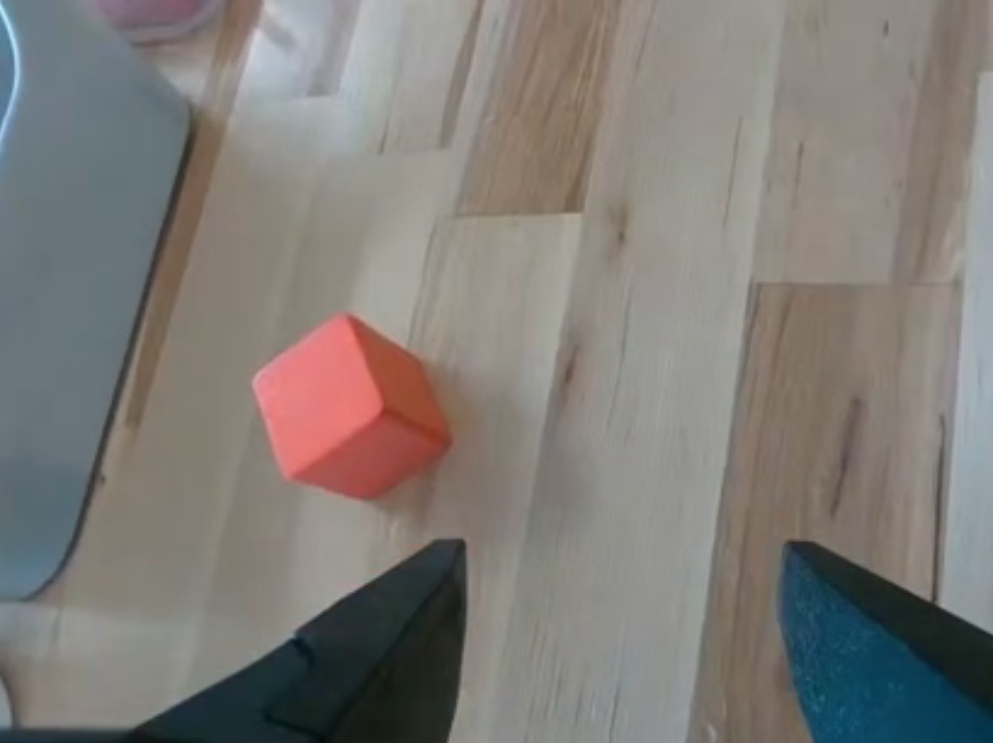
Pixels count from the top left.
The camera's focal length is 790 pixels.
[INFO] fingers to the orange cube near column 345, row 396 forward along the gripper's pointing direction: 7.2 cm
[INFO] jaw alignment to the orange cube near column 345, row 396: left 5.9 cm; up 0.5 cm
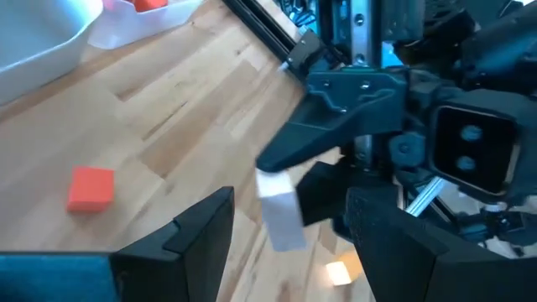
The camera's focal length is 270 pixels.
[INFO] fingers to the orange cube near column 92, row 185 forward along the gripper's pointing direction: 10.7 cm
